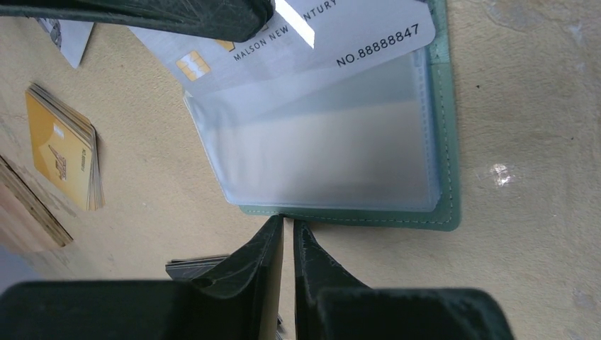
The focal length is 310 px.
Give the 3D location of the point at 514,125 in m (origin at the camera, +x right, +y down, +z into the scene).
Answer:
(0.061, -0.014, 0.089)

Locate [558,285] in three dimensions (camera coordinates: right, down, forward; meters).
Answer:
(0.091, 0.041, 0.108)

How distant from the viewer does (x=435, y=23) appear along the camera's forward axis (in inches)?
3.24

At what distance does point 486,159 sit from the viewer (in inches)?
3.82

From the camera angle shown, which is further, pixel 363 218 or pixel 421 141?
pixel 363 218

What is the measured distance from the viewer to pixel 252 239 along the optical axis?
109 millimetres

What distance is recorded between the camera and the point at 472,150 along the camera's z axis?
0.319 feet

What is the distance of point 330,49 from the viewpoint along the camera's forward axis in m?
0.092

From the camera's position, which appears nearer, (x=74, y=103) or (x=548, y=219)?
(x=548, y=219)

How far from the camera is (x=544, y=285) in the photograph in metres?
0.110

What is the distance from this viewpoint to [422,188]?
10.7cm

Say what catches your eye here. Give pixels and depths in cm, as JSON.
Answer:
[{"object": "teal card holder", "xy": [444, 142], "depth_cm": 9.7}, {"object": "silver credit card", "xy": [340, 36], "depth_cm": 8.8}]

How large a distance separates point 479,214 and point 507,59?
5.3 centimetres

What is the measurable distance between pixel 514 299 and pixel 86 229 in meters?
0.335

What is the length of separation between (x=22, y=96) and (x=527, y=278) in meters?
0.309

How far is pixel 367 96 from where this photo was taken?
0.098 meters

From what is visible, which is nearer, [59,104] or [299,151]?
[299,151]

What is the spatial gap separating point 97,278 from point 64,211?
0.113 metres
